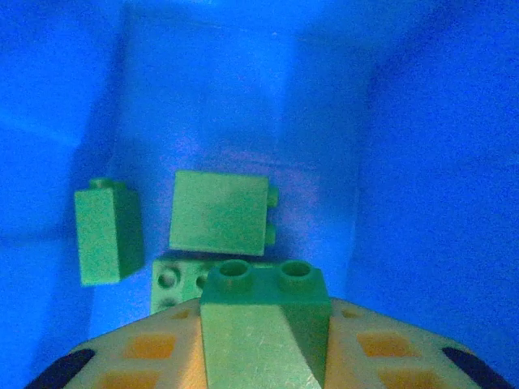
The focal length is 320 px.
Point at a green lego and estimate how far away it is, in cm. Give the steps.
Location: (109, 223)
Endpoints: (105, 178), (113, 282)
Apparent span = √((113 - 105)² + (282 - 178)²) = 104 px
Actual span ≈ 4.3 cm
Depth = focal length × actual span / apparent span = 320 × 4.3 / 104 = 13.2 cm
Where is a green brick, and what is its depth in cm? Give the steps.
Location: (219, 208)
Endpoints: (172, 209), (266, 216)
Apparent span = √((266 - 172)² + (216 - 209)²) = 94 px
Actual span ≈ 3.8 cm
Depth = focal length × actual span / apparent span = 320 × 3.8 / 94 = 12.9 cm
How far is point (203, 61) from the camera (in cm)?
16.2
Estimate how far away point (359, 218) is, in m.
0.160
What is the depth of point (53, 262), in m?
0.120
